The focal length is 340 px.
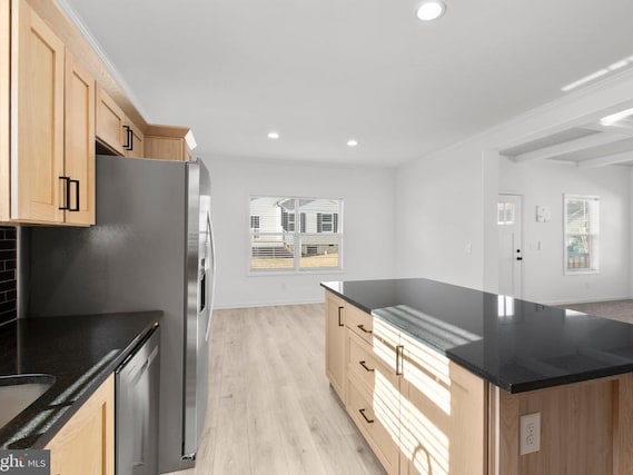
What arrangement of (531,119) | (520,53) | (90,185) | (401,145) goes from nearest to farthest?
1. (90,185)
2. (520,53)
3. (531,119)
4. (401,145)

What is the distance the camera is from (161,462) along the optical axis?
1918 mm

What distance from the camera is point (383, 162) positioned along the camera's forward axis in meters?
6.29

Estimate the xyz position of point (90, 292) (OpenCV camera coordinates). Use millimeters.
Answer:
(-1236, 299, 1891)

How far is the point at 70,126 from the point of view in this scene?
1560 mm

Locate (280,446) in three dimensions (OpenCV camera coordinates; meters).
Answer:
(-0.22, 1.30, 2.10)

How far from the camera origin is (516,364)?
41.2 inches

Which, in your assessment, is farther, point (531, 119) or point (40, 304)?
point (531, 119)

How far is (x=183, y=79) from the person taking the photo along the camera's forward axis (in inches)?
116

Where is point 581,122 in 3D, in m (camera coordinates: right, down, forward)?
(2.52, -1.09, 3.10)

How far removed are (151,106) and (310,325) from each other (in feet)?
10.9

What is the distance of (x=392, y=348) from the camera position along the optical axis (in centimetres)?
166

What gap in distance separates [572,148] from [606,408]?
4665mm

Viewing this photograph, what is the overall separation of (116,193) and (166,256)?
1.44 feet

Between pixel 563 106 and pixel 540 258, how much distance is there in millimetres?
3722

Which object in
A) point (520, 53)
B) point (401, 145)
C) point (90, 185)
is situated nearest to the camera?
point (90, 185)

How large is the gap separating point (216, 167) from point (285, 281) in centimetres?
236

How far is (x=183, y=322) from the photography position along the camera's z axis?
1.97 metres

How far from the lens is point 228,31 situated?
224 cm

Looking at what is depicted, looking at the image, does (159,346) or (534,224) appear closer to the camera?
(159,346)

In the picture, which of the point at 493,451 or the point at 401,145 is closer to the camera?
the point at 493,451

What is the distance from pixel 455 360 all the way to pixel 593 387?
0.54 metres

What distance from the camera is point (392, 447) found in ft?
5.41
